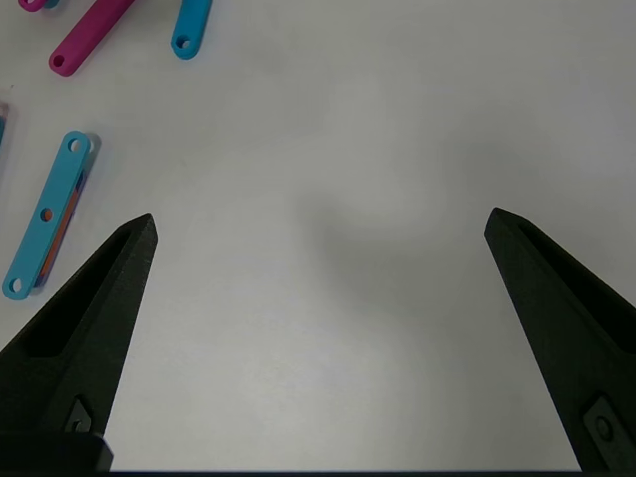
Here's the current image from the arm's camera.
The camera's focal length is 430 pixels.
### Along the viewing direction, how far away is the point at (497, 328)? Answer in inches. No need to be exact. Return JSON.
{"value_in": 10}

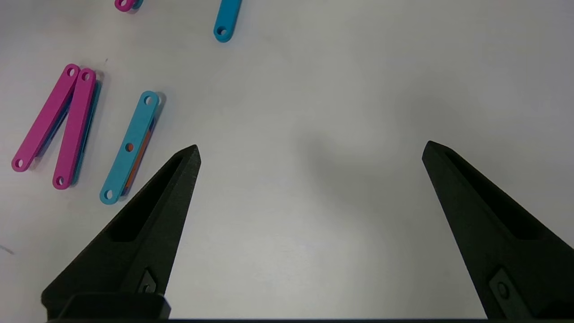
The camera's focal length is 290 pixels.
### Along the viewing direction, how far away is the point at (421, 259)? Answer in inches. No need to be exact. Return JSON.
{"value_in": 9}

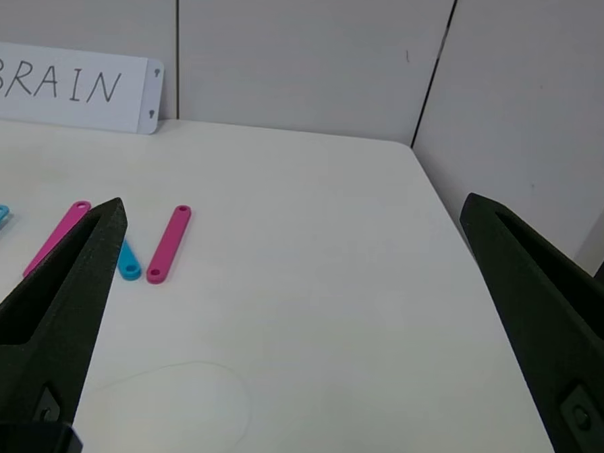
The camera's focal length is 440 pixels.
### Along the viewing direction, how far away is the point at (441, 348)? Answer in inches. No need to be exact. Return JSON.
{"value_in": 15}

